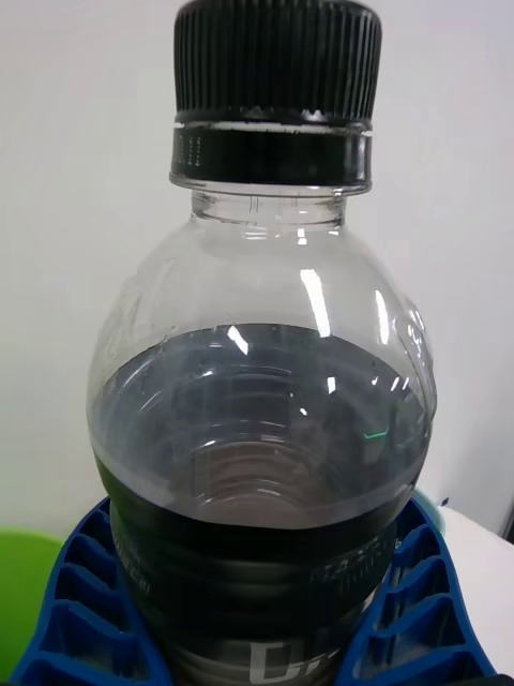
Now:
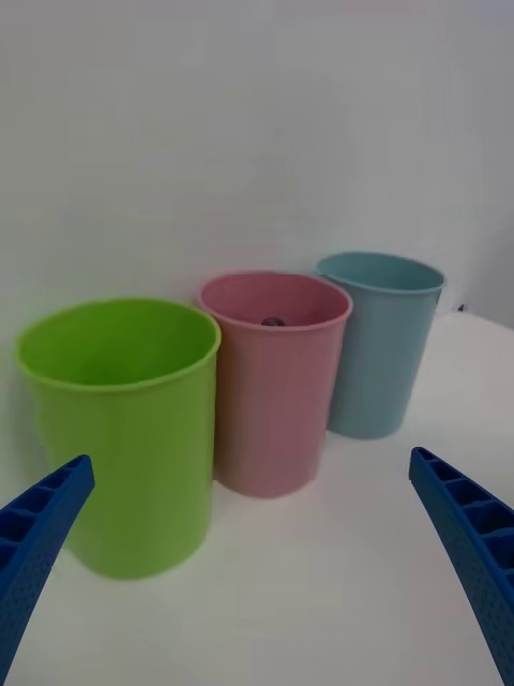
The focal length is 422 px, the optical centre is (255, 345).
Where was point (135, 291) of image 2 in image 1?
[30, 510]
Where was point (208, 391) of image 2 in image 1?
out of view
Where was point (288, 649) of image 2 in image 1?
out of view
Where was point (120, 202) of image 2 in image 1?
[28, 399]
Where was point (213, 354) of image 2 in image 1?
out of view
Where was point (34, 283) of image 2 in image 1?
out of view
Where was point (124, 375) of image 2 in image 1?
out of view
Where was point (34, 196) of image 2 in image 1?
out of view
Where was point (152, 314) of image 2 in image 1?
[42, 556]
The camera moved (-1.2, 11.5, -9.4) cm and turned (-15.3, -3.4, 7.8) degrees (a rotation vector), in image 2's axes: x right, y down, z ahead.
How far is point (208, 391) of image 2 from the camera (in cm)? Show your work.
In image 1: out of view, so can't triangulate
Estimated depth: about 35.7 cm
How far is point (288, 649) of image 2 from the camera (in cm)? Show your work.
In image 1: out of view, so can't triangulate
Estimated depth: about 35.4 cm
